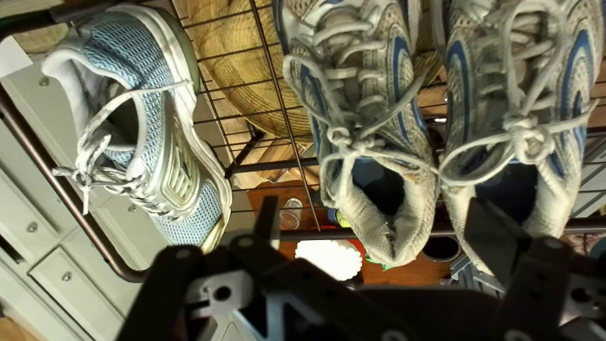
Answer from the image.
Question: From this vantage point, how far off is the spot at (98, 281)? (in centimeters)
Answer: Depth: 155 centimeters.

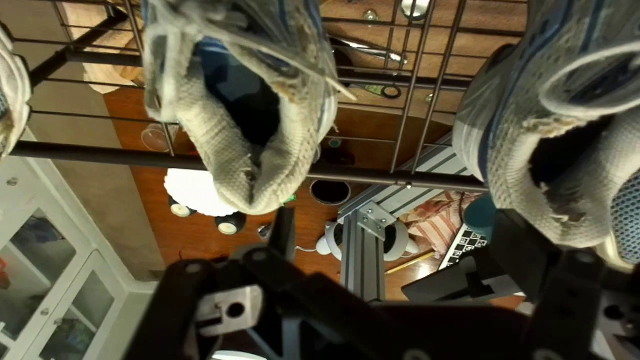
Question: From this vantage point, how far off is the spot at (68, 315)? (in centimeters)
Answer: Depth: 206 centimeters.

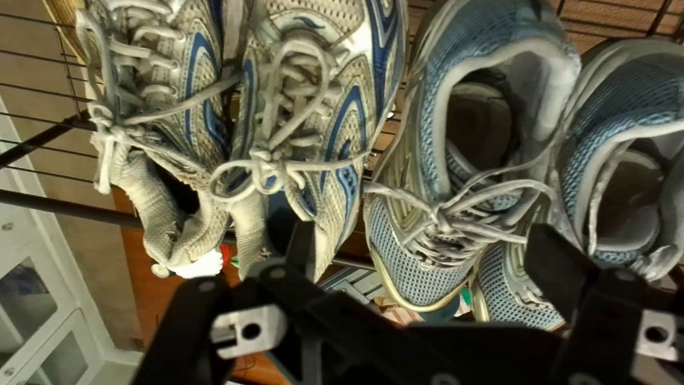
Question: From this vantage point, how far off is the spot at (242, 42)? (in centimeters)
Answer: Depth: 25 centimeters.

